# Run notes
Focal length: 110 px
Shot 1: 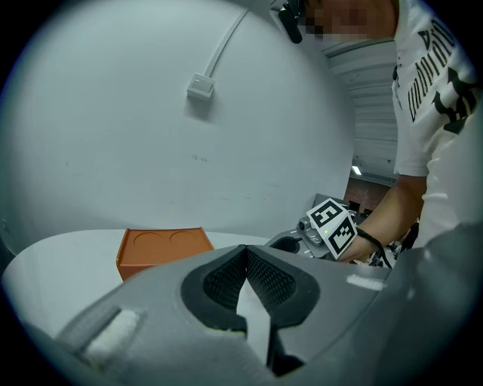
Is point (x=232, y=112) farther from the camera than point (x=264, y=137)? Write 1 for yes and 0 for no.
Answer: 0
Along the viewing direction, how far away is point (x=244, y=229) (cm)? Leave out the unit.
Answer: 61.6
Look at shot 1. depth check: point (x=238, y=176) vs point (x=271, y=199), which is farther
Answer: point (x=271, y=199)
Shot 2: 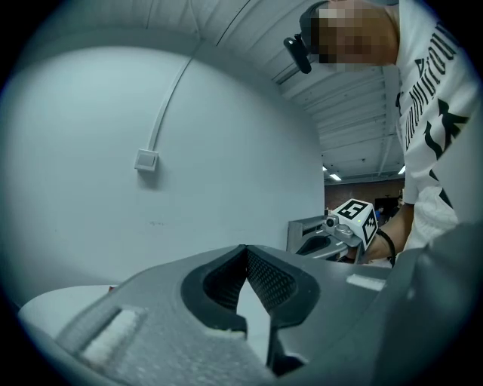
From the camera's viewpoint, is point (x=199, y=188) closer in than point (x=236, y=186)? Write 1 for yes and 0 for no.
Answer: 1
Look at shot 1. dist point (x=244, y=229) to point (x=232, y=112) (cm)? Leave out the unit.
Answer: 58.8
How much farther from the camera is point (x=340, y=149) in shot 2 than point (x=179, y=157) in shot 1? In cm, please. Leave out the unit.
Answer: 207.2
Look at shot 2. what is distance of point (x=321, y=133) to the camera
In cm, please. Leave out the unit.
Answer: 194.6
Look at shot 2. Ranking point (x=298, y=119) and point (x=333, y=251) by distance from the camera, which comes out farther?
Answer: point (x=298, y=119)
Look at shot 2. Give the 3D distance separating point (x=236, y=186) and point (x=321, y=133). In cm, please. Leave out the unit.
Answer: 239.3
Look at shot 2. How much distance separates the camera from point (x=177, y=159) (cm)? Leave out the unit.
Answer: 50.2
